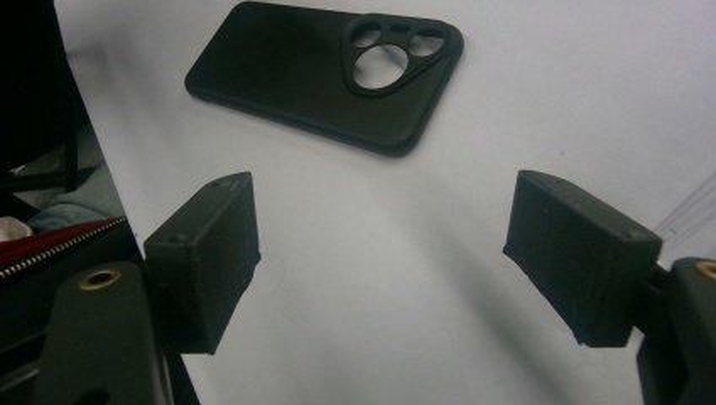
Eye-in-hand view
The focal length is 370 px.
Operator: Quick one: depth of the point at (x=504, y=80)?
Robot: 17.5cm.
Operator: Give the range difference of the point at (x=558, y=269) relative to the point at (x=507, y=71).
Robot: -9.1cm.
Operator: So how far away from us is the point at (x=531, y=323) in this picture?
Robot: 13.2cm.
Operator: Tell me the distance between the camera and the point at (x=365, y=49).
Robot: 19.3cm.
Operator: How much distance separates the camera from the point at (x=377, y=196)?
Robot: 17.2cm.
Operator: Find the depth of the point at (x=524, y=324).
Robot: 13.3cm.
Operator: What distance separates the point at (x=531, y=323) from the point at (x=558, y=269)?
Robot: 5.7cm.
